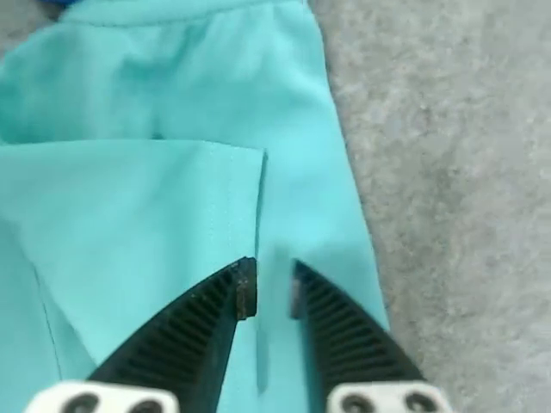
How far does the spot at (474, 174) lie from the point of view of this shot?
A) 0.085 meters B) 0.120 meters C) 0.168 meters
C) 0.168 meters
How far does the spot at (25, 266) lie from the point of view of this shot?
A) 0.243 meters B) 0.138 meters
B) 0.138 meters
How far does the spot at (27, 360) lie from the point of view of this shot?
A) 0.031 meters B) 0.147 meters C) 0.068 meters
B) 0.147 meters
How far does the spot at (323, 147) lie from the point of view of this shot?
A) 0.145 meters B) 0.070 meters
A) 0.145 meters
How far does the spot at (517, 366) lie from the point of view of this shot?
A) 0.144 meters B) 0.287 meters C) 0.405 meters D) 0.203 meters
D) 0.203 meters
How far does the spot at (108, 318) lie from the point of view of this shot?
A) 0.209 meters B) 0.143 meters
B) 0.143 meters
